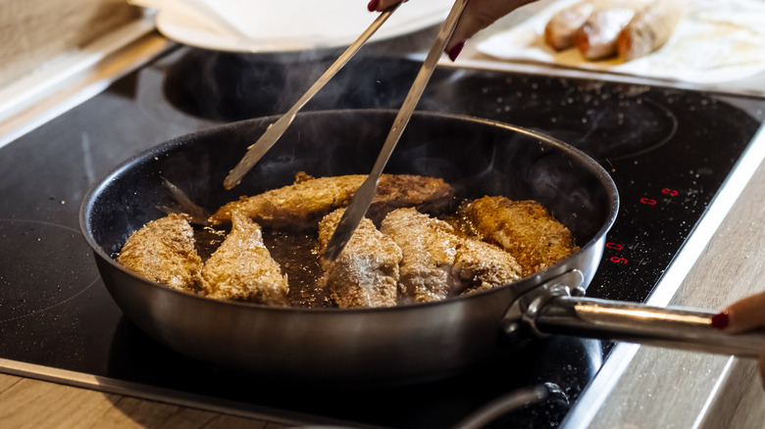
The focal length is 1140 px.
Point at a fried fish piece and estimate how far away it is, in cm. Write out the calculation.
Pixel: (333, 196)
Edge pixels: (210, 217), (449, 186)
Span in the image = sqrt((449 - 210)^2 + (217 - 186)^2) = 241 px
Physical span: about 13.9 cm
Depth = focal length * physical span / span in the image = 1140 * 13.9 / 241 = 65.8 cm
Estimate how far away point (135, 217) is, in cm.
63.2
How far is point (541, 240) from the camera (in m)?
0.601
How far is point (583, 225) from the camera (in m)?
0.616
